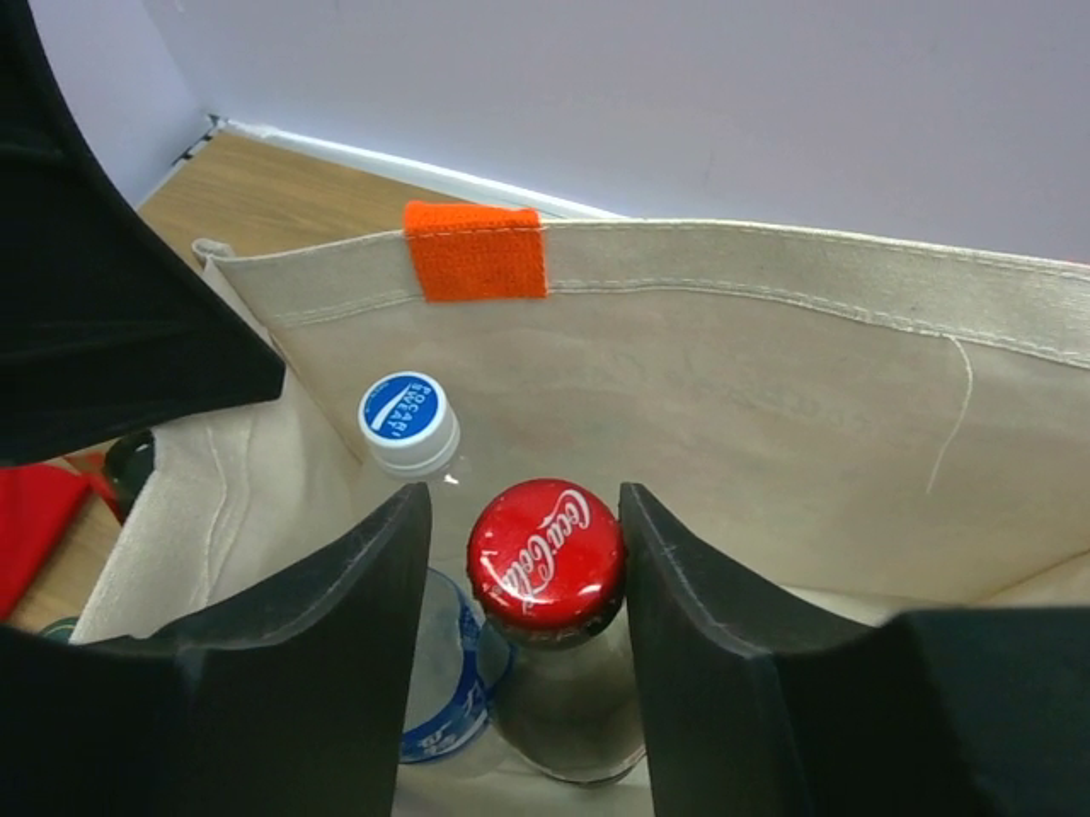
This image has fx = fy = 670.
Operator: Judging by the image, how wide do you think the red cap is? Use cm. Just the number.
Robot: 2.7
Operator: Of the blue-capped bottle seen at (411, 426) and the red cap, which lies nearer to the camera?
Robot: red cap
Operator: How far is the canvas bag from where the picture was taken? Use cm. Just the number.
Robot: 23.2
